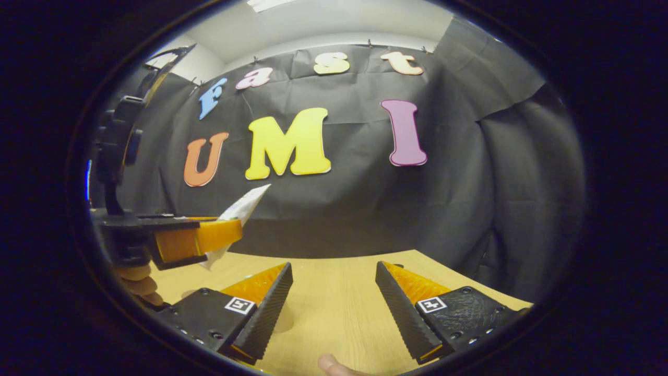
Along the camera's viewing axis, the desktop @ x=334, y=314 is 247 mm out.
The depth of the surface at x=365, y=129 is 586 mm.
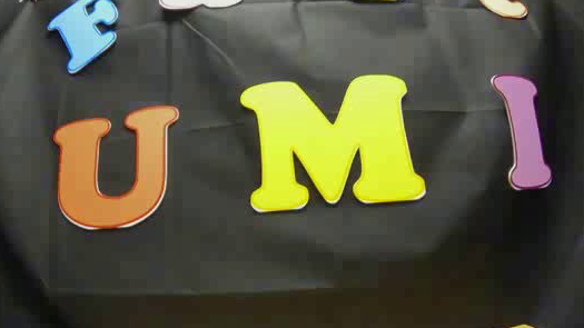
Along the camera's viewing axis, the surface at x=327, y=141 is 698 mm out.
The depth of the surface at x=464, y=231 is 667 mm.
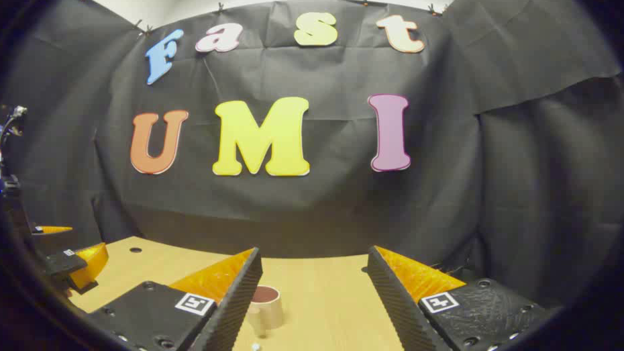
Along the camera's viewing axis, the surface at x=224, y=309 is 68 mm out.
The depth of the cup @ x=266, y=305 is 314 mm.
